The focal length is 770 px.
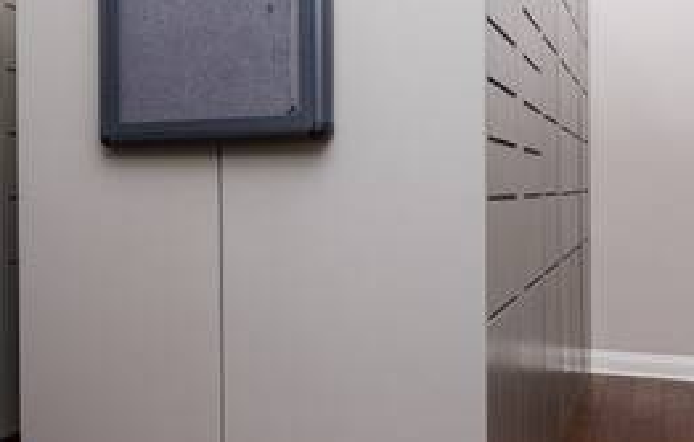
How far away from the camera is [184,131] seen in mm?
1764

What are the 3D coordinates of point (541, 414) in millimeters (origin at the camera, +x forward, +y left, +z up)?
(2449, -593, -590)

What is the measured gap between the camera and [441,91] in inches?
62.8

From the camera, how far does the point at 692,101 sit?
157 inches

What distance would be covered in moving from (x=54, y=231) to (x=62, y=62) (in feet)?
1.45

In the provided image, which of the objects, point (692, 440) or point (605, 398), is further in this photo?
point (605, 398)

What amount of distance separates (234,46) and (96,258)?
2.17 ft

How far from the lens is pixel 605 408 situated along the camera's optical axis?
3575mm

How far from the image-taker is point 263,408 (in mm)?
1795

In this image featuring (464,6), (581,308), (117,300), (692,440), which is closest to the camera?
(464,6)

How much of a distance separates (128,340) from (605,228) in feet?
9.70

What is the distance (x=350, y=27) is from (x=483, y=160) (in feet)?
1.34

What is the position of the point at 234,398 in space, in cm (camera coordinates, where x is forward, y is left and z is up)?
(182, 27, -41)

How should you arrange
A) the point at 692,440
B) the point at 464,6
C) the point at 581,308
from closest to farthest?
the point at 464,6 < the point at 692,440 < the point at 581,308

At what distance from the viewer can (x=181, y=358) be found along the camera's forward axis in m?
1.87

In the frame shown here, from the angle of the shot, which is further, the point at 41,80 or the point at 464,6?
the point at 41,80

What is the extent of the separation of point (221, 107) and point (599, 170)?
9.59 feet

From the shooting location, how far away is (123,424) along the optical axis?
194 cm

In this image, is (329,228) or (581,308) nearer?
(329,228)

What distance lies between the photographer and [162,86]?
1.79 m

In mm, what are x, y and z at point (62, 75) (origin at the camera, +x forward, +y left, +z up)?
(1952, 742, 380)

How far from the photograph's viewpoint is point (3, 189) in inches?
114

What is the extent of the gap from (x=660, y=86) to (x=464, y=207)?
2886mm
